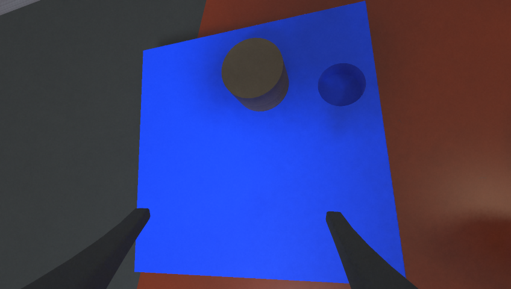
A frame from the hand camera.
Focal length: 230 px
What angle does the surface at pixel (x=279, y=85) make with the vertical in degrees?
0

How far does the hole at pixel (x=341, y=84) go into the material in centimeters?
1.9

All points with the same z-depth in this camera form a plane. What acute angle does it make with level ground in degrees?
18

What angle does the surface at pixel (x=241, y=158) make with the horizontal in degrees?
0

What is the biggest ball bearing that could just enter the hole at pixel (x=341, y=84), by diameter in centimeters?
3.6

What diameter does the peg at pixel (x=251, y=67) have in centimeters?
4.8

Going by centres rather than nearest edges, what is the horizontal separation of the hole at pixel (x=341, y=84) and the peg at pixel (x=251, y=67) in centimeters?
6.6

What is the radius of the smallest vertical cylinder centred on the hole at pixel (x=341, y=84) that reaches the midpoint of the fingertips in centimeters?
11.2

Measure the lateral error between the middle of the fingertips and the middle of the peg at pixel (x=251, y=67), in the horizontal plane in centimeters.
10.1

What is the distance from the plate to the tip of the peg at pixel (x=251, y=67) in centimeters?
3.3

